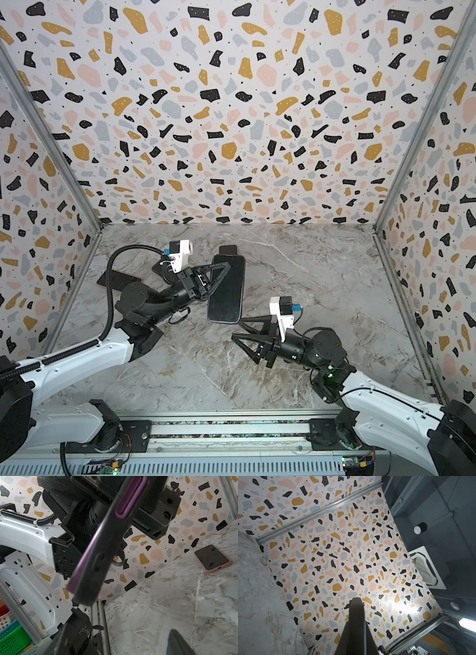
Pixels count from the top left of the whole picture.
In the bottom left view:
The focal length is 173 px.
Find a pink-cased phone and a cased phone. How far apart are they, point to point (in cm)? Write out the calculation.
Pink-cased phone: at (212, 558), depth ≈ 56.9 cm
Cased phone: at (115, 507), depth ≈ 7.1 cm
Offset across the image ≈ 32.0 cm
Depth offset = 56.9 - 7.1 = 49.8 cm
Distance = sqrt(offset across the image^2 + depth offset^2) = sqrt(32.0^2 + 49.8^2) = 59.2 cm
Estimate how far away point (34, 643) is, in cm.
71.8
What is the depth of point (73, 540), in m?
0.250
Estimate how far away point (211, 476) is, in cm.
77.2
